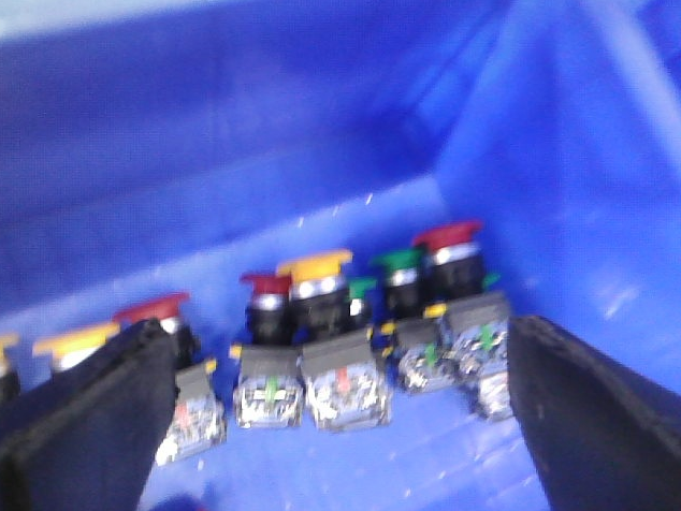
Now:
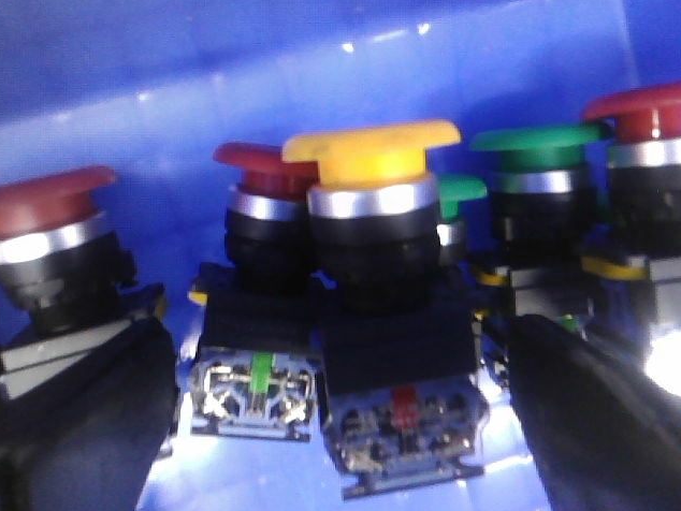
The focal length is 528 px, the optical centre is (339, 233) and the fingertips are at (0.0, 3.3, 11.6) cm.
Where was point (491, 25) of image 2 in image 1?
[371, 205]
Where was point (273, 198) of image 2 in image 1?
[271, 296]
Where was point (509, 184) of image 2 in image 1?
[388, 282]
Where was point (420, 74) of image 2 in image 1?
[336, 232]
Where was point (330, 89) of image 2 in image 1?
[293, 242]
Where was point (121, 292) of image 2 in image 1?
[195, 356]
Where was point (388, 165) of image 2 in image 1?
[325, 268]
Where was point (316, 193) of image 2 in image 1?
[292, 288]
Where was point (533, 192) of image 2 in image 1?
[399, 285]
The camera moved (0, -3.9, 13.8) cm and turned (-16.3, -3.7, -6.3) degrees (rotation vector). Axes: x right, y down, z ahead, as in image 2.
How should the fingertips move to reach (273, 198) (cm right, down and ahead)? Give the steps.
Same point in image 1: (271, 296)
Lens distortion: small
Without the rotation = (271, 296) rotated by (16.3, 3.7, 6.3) degrees = (307, 139)
Disparity in y = 139 - 198 = -59 px
Pixels from centre = 139 - 233 = -94 px
Depth = (focal length * move down - pixels from centre * move ahead) / disparity = (528 * (-3.9) - (-94) * 13.8) / (-59) = (-2059.2 - (-1297.2)) / (-59) = -762 / (-59) = 12.9 cm
Right of the camera = (x - centre x) * depth / focal length = (273 - 339) * 12.9 / 528 = -1.6 cm
Down from the camera = (y - centre y) * depth / focal length = (198 - 233) * 12.9 / 528 = -0.9 cm
Offset = (right, down, depth) - fingertips = (-1.6, -0.9, 12.9) - (0.0, 3.3, 11.6) = (-1.6, -4.2, 1.3) cm
Would the fingertips close on that exact spot? no
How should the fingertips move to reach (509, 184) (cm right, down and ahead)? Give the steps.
Same point in image 1: (388, 282)
Lens distortion: small
Without the rotation = (388, 282) rotated by (16.3, 3.7, 6.3) degrees = (426, 138)
Disparity in x = 426 - 509 = -83 px
Pixels from centre = 426 - 339 = 87 px
Depth = (focal length * move right - pixels from centre * move ahead) / disparity = (528 * 0 - 87 * 13.8) / (-83) = (0 - 1200.6) / (-83) = -1200.6 / (-83) = 14.5 cm
Right of the camera = (x - centre x) * depth / focal length = (509 - 339) * 14.5 / 528 = 4.7 cm
Down from the camera = (y - centre y) * depth / focal length = (184 - 233) * 14.5 / 528 = -1.3 cm
Offset = (right, down, depth) - fingertips = (4.7, -1.3, 14.5) - (0.0, 3.3, 11.6) = (4.7, -4.6, 2.9) cm
Would the fingertips close on that exact spot? no
